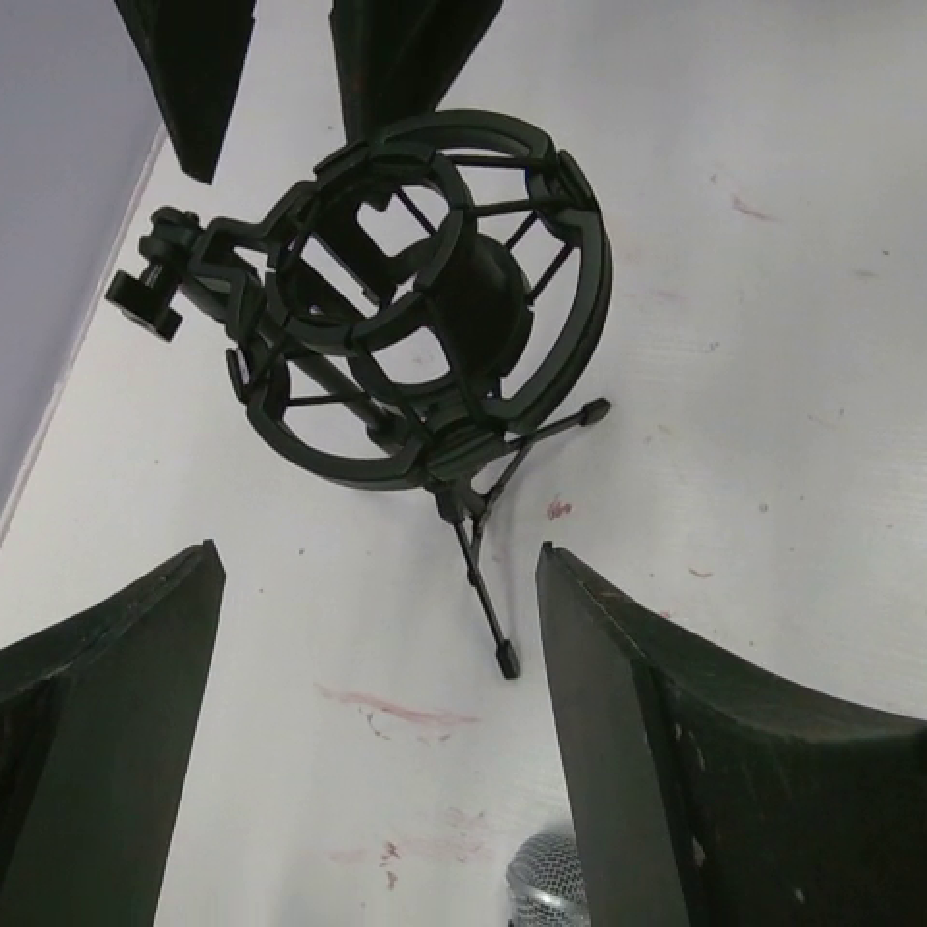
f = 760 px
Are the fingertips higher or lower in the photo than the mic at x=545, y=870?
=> higher
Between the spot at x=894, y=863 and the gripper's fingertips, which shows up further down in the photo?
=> the spot at x=894, y=863
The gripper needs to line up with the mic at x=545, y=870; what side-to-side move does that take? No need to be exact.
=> 7 centimetres to the right
